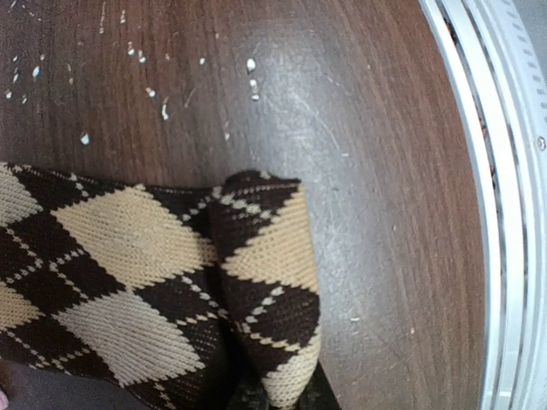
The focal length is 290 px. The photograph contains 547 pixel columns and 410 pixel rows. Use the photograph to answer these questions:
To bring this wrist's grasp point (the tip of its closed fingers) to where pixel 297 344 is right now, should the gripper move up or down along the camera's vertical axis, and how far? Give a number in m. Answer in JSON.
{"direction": "up", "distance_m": 0.018}

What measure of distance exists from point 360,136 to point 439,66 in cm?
6.9

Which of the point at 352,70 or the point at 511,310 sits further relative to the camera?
the point at 511,310

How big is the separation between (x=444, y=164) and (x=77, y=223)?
151mm

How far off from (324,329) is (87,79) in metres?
0.131

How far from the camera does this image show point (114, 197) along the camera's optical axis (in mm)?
81

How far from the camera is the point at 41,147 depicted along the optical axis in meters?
0.077

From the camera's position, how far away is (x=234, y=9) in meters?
0.094

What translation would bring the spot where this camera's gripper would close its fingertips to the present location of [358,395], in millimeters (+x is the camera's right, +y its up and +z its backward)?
(34, -30, -17)

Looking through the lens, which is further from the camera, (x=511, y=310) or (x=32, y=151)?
(x=511, y=310)

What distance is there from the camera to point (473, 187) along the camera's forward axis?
0.409 ft

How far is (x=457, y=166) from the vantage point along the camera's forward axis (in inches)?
4.79

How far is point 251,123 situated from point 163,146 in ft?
0.103

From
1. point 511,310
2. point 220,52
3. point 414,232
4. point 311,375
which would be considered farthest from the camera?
point 511,310

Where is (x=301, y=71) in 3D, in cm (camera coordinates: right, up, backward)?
(0.8, 5.5, -10.1)

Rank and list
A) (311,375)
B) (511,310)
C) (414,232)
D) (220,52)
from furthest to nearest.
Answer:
(511,310)
(414,232)
(220,52)
(311,375)

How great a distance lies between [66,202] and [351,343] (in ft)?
0.393

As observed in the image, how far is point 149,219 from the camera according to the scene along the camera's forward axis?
0.082 m

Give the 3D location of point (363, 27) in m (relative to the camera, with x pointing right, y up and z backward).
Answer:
(0.038, 0.084, -0.109)

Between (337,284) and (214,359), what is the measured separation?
52 mm

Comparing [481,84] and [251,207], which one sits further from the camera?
[481,84]

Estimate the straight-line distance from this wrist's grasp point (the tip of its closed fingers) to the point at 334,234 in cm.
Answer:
5.0

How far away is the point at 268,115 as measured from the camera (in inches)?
3.87

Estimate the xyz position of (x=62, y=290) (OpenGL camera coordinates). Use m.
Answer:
(-0.073, -0.026, -0.075)

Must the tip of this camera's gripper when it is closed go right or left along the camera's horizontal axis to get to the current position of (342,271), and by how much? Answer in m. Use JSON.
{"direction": "right", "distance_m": 0.022}

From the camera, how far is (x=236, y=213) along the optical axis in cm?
7.3

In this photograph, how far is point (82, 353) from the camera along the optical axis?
0.244 ft
